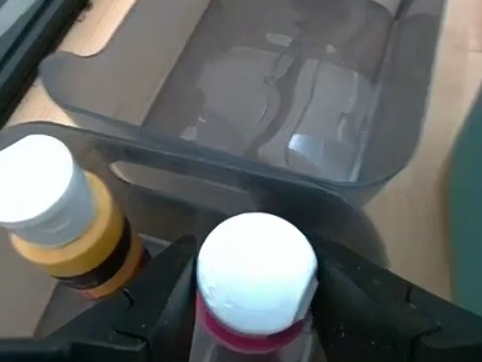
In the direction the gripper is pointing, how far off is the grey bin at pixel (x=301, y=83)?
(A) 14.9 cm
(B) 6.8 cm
A
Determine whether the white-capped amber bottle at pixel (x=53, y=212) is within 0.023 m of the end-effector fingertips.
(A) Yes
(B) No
B
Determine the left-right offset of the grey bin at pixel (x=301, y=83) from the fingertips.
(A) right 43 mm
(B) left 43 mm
A
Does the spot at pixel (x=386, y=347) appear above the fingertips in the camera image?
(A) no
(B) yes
A
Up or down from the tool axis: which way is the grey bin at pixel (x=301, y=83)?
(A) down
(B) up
B
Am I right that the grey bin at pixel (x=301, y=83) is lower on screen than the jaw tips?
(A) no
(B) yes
A
